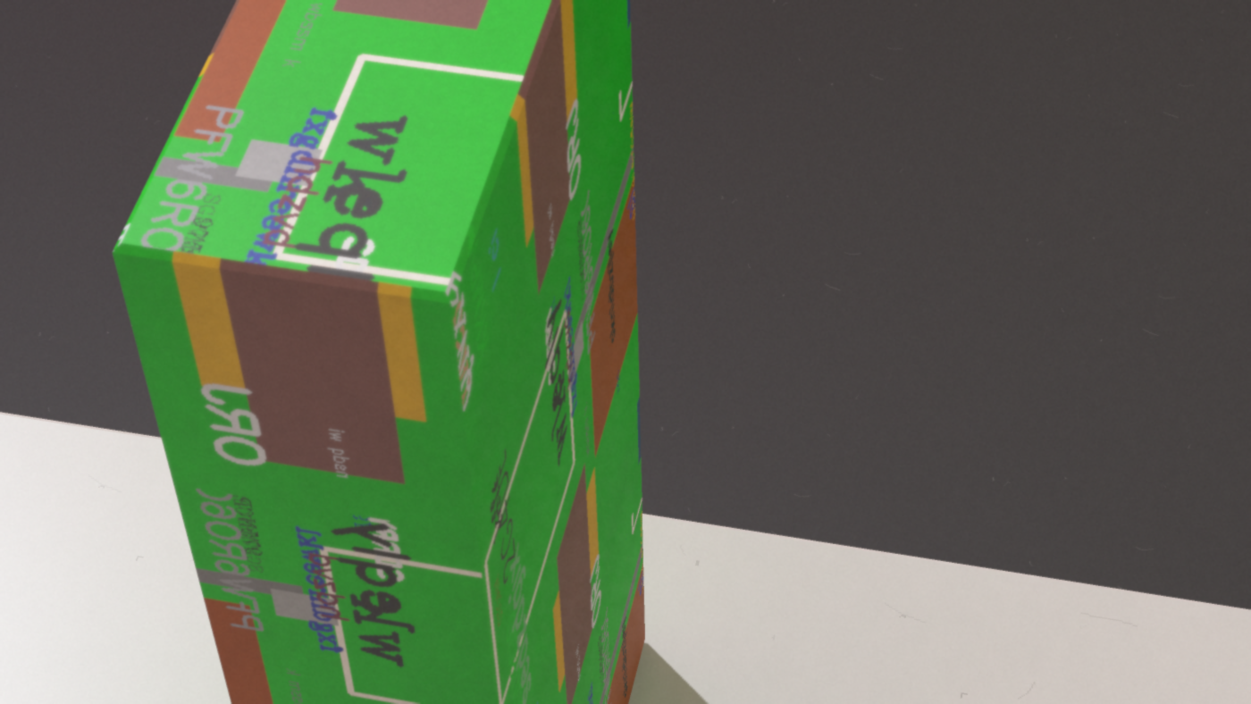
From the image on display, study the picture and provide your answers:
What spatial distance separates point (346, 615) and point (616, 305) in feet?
0.240

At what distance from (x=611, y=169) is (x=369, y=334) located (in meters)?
0.081

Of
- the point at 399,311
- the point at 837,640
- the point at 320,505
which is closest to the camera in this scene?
the point at 399,311

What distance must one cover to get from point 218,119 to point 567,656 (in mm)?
118

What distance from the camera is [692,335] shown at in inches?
55.05

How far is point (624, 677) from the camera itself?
41.3 cm

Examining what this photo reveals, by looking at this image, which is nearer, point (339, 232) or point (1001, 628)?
point (339, 232)

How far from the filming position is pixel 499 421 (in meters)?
0.277

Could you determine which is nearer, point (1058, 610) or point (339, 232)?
point (339, 232)

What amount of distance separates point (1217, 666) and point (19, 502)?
225mm

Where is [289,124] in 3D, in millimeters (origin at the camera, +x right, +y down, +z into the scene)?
(-37, -25, 261)

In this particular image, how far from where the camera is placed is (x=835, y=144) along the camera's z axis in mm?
1500

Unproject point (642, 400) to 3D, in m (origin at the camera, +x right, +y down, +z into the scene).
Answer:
(0.010, 0.028, 1.367)

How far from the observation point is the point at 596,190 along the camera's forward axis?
316mm

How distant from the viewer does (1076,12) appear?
1.577 m

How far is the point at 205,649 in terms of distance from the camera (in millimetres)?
434

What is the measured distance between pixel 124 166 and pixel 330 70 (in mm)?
1267

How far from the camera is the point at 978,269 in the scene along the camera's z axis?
142.8 centimetres

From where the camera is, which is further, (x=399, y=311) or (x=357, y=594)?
(x=357, y=594)

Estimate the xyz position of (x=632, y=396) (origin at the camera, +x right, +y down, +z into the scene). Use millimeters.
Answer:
(1, 7, 374)

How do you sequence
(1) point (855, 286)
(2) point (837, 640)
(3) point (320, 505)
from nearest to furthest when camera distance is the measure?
1. (3) point (320, 505)
2. (2) point (837, 640)
3. (1) point (855, 286)

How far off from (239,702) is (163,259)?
0.282ft

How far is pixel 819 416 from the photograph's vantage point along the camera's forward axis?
53.39 inches
